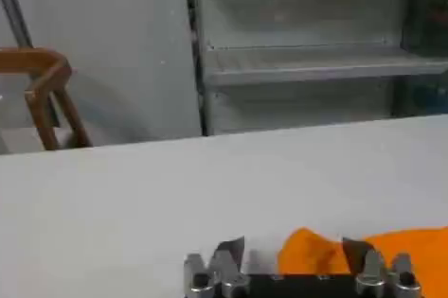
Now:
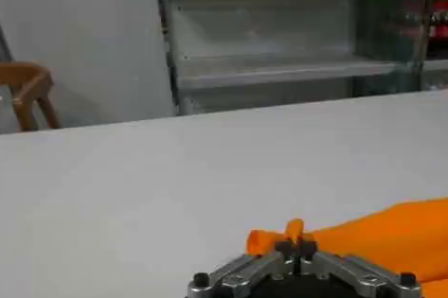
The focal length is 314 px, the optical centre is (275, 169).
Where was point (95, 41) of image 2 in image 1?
[117, 27]
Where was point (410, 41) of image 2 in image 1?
out of view
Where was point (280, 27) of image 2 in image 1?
[318, 16]
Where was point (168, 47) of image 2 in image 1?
[194, 37]
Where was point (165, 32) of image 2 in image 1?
[192, 20]
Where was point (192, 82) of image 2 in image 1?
[219, 77]
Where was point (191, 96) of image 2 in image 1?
[218, 90]
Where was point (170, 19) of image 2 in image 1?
[198, 2]
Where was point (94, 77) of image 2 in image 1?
[115, 65]
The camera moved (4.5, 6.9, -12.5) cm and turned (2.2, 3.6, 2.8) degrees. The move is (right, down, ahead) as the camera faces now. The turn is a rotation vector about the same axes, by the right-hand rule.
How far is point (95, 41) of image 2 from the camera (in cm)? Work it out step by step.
Match in image 1: (117, 27)
Lens distortion: small
With the camera's turn undone = (117, 27) rotated by (-2.2, -3.6, -2.8) degrees = (88, 45)
Disparity in x = 88 − 95 = -7 px, too small to triangulate
Estimated depth ≈ 144.4 cm
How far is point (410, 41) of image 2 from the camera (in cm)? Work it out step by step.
Match in image 1: out of view, so can't triangulate
Estimated depth ≈ 126.4 cm
